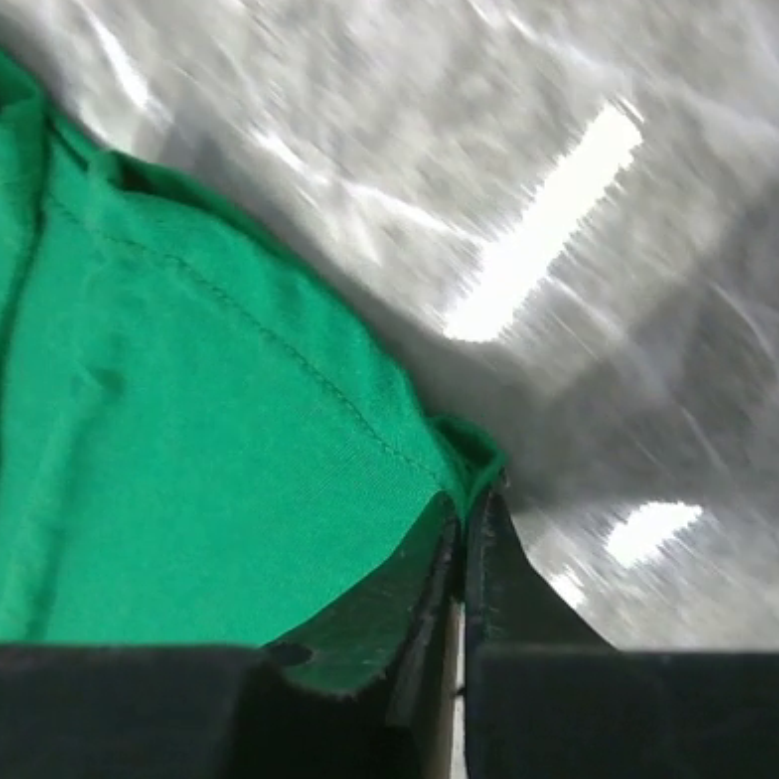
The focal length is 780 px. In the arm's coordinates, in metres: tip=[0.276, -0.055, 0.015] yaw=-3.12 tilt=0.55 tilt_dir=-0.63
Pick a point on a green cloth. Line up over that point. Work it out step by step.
Green cloth: at (130, 432)
Spot straight below the gripper: (484, 491)
Offset right in the image ≈ -0.088 m
Offset up in the image ≈ -0.005 m (as if seen from straight overhead; perspective puts the point's pixel above the landing spot)
Image right, in the arm's axes = (cos(yaw), sin(yaw)) = (cos(-3.12), sin(-3.12)) = (-1.000, -0.022)
Image up, in the arm's axes = (-sin(yaw), cos(yaw)) = (0.022, -1.000)
Move = offset right · image right + offset up · image up = -0.088 · (-1.000, -0.022) + (-0.005) · (0.022, -1.000) = (0.088, 0.007) m
Target = tip + move = (0.276, -0.055) + (0.088, 0.007) = (0.364, -0.048) m
Length of the move = √(0.088² + 0.007²) = 0.088 m
Lined up before the move (within 0.02 m)? 0.088 ≥ 0.02, so no
